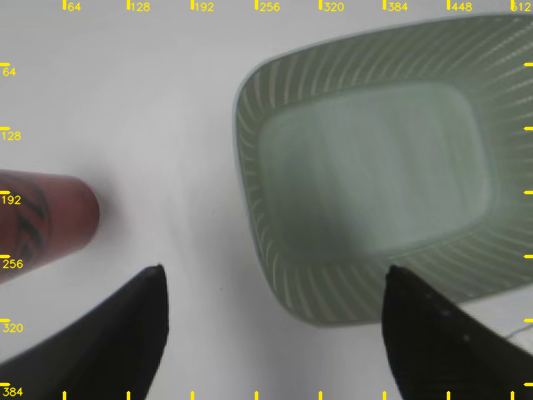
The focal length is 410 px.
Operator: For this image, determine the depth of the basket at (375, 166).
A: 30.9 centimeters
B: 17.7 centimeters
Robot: A: 30.9 centimeters
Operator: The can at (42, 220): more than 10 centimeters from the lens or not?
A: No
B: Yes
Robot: B: Yes
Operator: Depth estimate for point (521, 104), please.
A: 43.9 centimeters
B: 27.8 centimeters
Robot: B: 27.8 centimeters
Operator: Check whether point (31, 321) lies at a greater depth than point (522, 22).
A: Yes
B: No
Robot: A: Yes
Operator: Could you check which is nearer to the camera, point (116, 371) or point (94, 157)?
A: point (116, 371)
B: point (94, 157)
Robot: A: point (116, 371)
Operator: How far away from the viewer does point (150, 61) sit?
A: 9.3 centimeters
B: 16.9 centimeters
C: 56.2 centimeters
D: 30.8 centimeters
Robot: D: 30.8 centimeters
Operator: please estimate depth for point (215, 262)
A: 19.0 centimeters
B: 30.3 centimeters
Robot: B: 30.3 centimeters
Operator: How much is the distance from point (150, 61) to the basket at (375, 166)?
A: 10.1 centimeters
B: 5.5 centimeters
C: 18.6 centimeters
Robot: C: 18.6 centimeters
